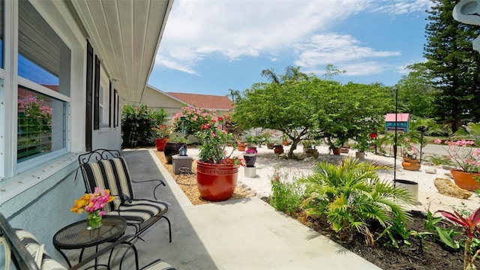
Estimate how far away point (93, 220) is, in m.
1.995
